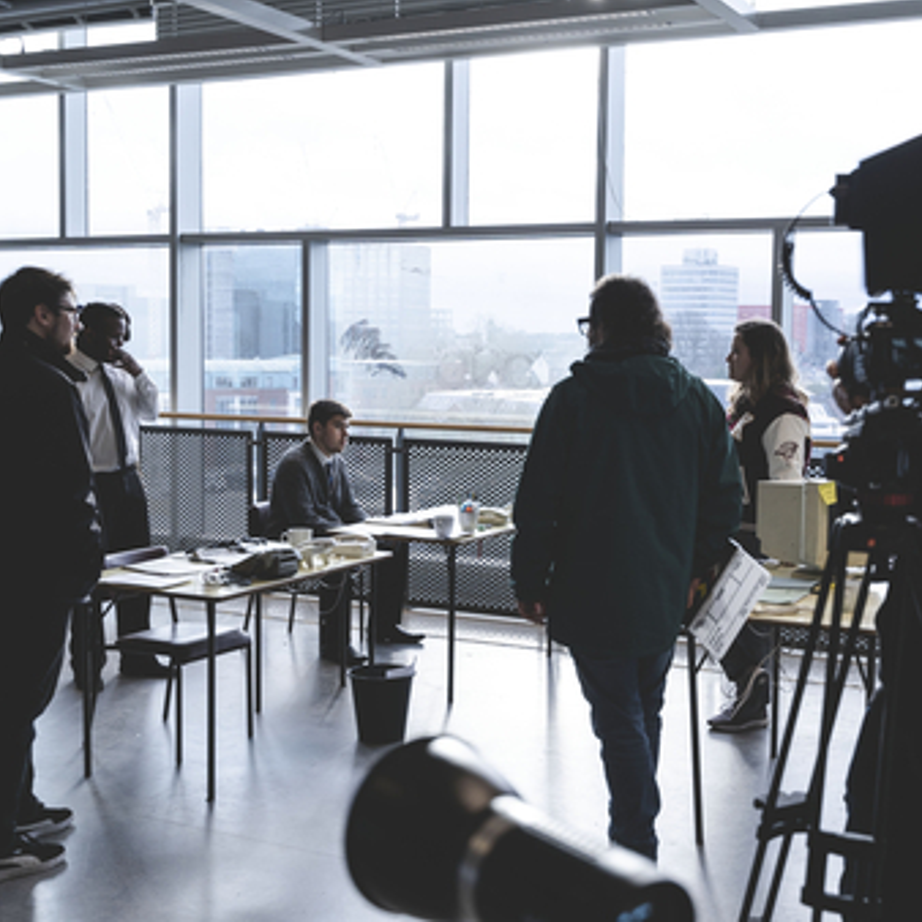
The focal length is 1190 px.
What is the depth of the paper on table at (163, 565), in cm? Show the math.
Endpoints: (126, 565), (211, 565)
True size ≈ 30.8 cm
Size in pixels = 211 - 126 = 85 px
Depth = focal length × true size / size in pixels = 1190 × 30.8 / 85 = 431.2 cm
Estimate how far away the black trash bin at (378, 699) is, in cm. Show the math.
Endpoints: (382, 661), (382, 745)
True size ≈ 30.8 cm
Size in pixels = 745 - 661 = 84 px
Depth = focal length × true size / size in pixels = 1190 × 30.8 / 84 = 436.3 cm
